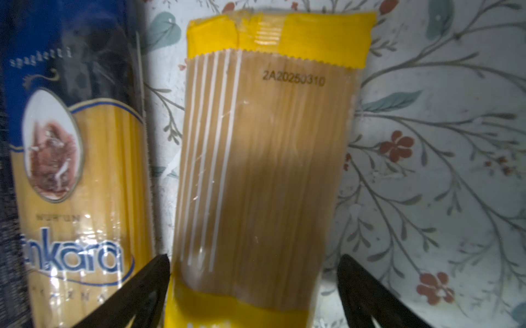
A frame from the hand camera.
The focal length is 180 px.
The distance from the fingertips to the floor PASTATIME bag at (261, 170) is 4.8 cm.
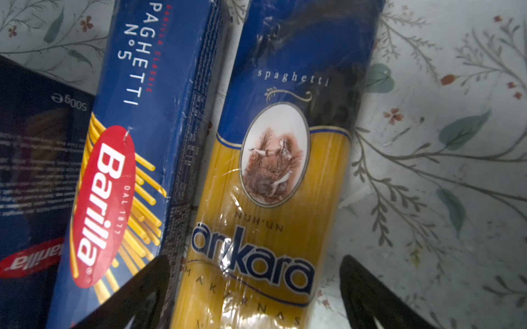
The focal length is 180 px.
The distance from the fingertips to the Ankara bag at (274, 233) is 1.9 cm.
